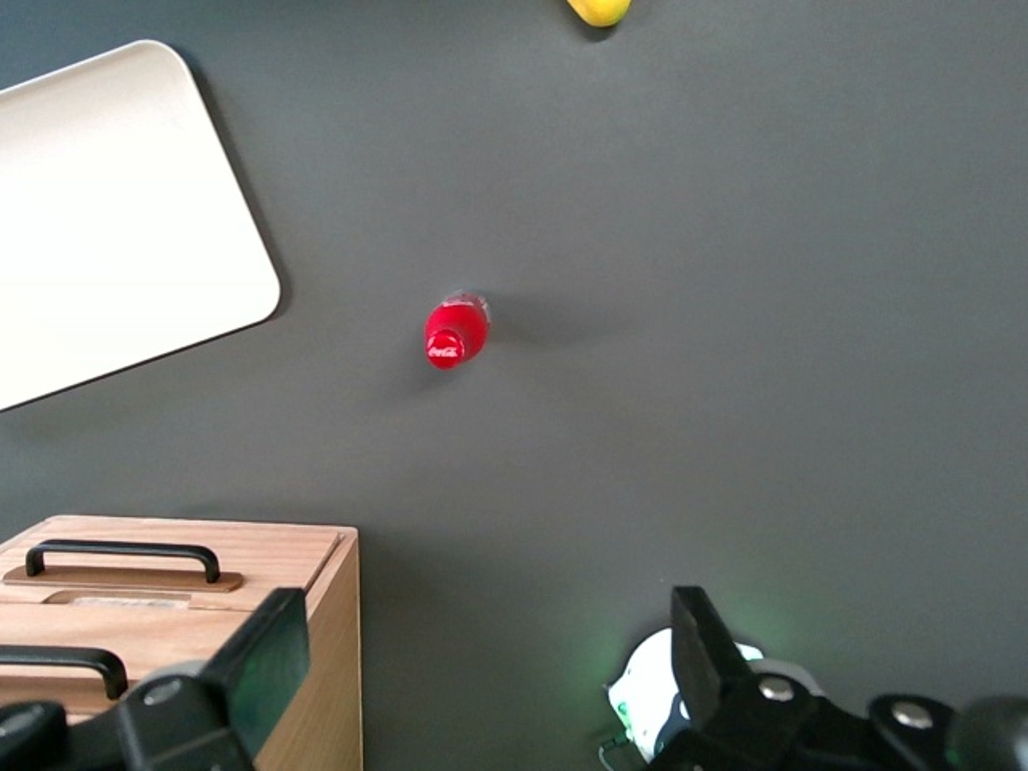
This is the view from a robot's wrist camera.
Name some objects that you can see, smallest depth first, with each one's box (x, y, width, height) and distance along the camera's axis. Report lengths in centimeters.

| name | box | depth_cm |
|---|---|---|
| red coca-cola bottle | [424, 292, 66, 77] | 49.0 |
| wooden box | [0, 516, 363, 255] | 51.2 |
| white tray | [0, 40, 279, 370] | 58.8 |

